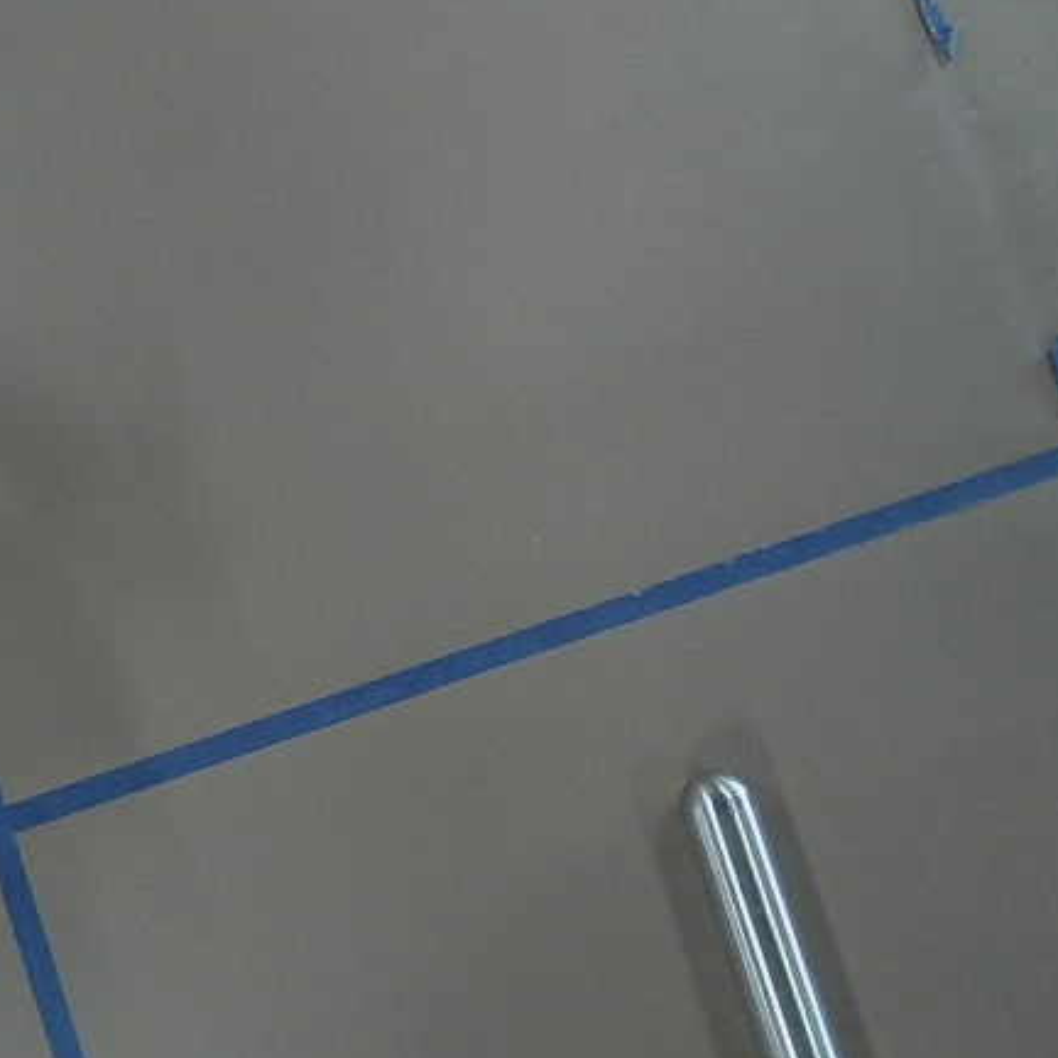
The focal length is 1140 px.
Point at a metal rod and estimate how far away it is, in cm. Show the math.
Location: (723, 816)
Opposite edges: (741, 976), (803, 955)
Span in the image = √((803 - 741)² + (976 - 955)²) = 65 px
Real span ≈ 2.2 cm
Depth = focal length · real span / span in the image = 1140 · 2.2 / 65 = 38.6 cm
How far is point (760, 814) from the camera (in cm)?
38.7
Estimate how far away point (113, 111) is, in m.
0.404
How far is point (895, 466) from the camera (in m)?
0.394
